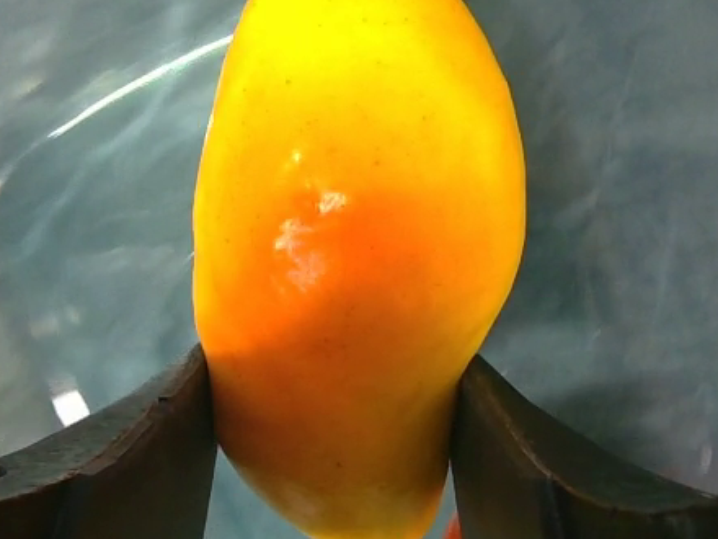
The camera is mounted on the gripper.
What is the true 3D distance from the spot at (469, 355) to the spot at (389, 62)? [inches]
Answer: 2.2
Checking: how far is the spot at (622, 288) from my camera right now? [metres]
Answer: 0.174
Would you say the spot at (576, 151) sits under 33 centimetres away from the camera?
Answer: yes
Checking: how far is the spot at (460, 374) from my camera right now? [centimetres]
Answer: 12.3
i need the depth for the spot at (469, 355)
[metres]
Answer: 0.123
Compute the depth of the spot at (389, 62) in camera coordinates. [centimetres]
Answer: 10.3
